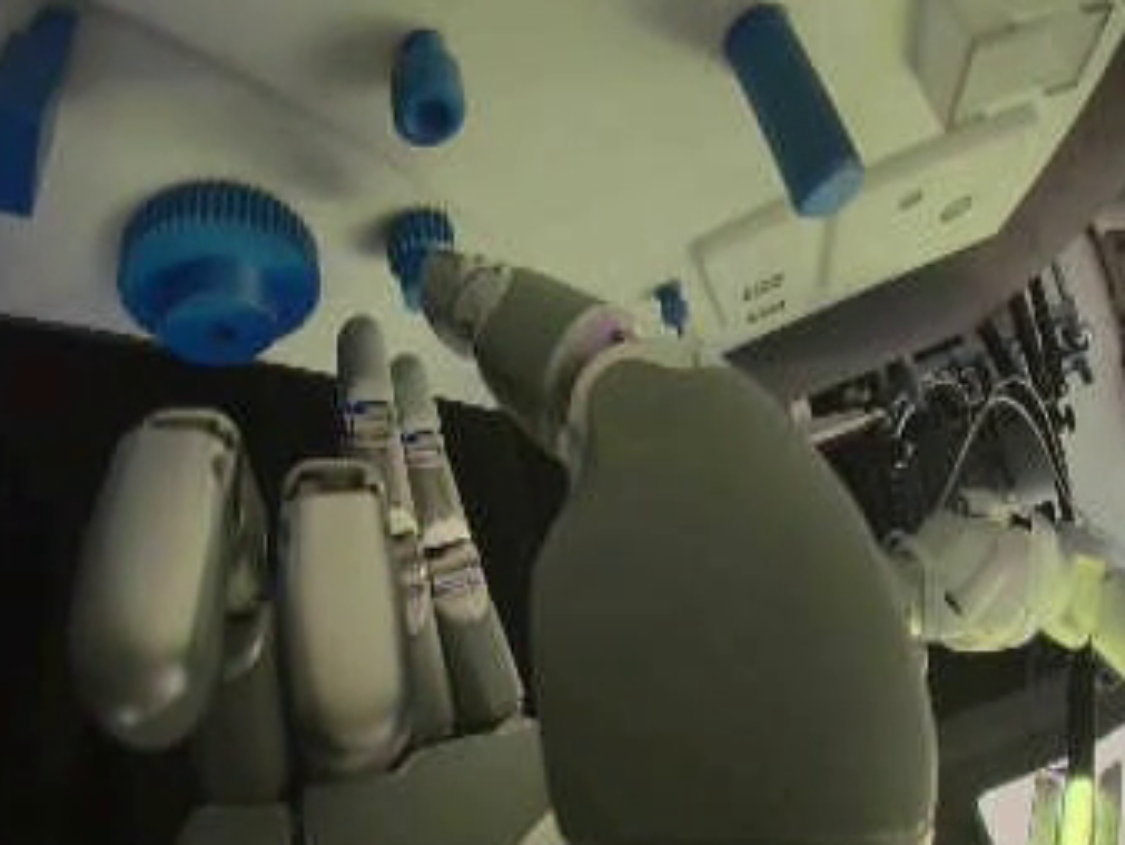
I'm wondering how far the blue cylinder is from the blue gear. 140 millimeters
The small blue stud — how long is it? 18 millimeters
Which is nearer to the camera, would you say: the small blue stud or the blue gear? The small blue stud
